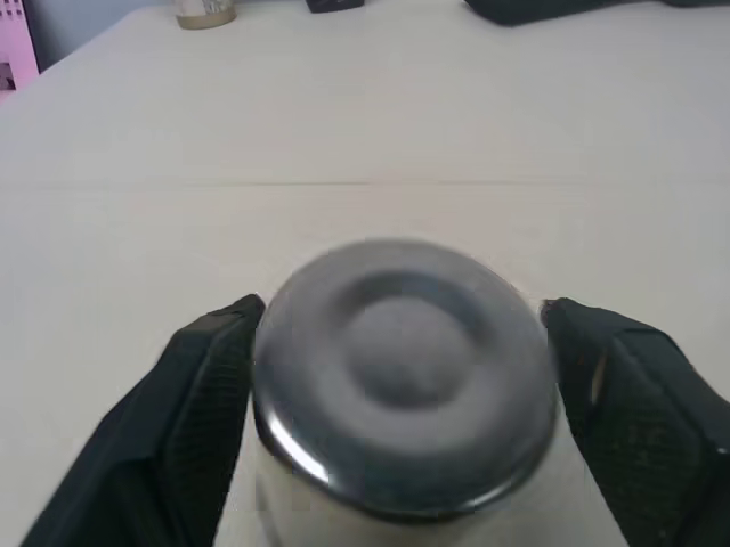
[request] What is the distance between the camera and the point at (341, 449) (m)?
[reply] about 0.068 metres
[request] What's the difference between how far the point at (178, 35) is and how far the point at (288, 400) is from the camera (m)?
[reply] about 0.434 metres
[request] If I drew a straight line from the point at (346, 421) to the point at (590, 351), how long would it be (m)?
[reply] about 0.041 metres
[request] Could you check if the point at (590, 351) is closer to the camera than 0.04 metres? Answer yes or no.
[reply] no
[request] The point at (402, 476) vs the point at (387, 261), which is nearer the lens?
[reply] the point at (402, 476)
[request] Distance of the point at (402, 476) relative to the point at (387, 261) (m)?
[reply] about 0.040 metres
[request] Let me check the distance from the point at (178, 35) to the point at (288, 400). Use m.
[reply] about 0.562 metres
[request] How far does the point at (346, 421) lie from the point of view of this shot (m)?
[reply] about 0.071 metres
